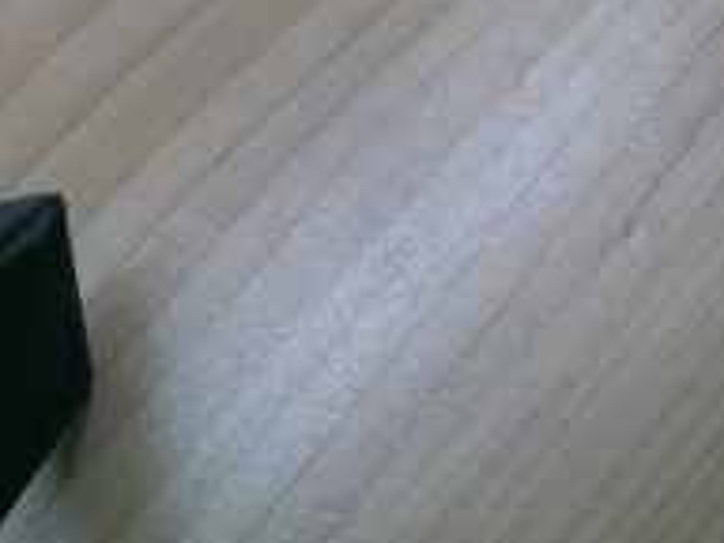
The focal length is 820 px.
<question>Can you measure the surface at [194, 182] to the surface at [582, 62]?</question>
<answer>5.6 cm</answer>
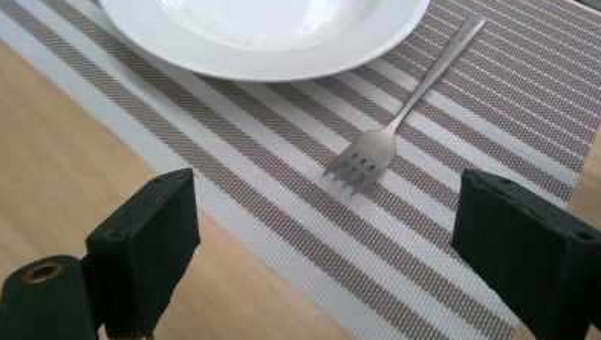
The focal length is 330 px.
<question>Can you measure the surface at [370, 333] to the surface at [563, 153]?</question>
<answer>15.9 cm</answer>
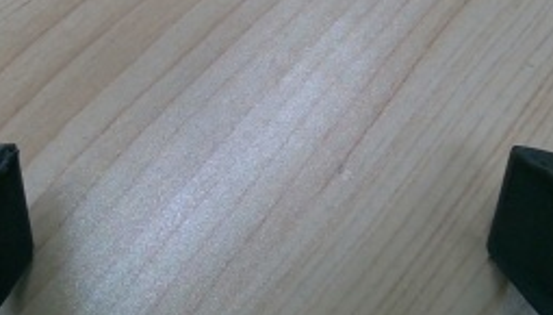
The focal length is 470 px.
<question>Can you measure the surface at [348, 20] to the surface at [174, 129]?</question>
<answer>5.3 cm</answer>
